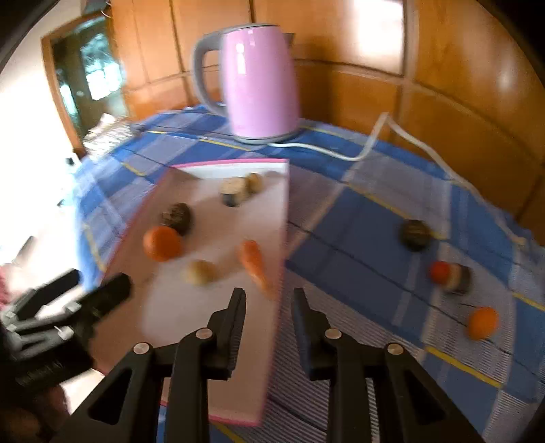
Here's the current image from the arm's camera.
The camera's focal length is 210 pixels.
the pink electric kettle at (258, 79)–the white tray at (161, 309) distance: 36 centimetres
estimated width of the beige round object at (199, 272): 3 centimetres
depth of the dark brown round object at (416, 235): 20 centimetres
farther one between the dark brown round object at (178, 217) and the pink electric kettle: the pink electric kettle
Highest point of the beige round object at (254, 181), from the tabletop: 3 centimetres
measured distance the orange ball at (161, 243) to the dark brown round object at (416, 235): 27 centimetres
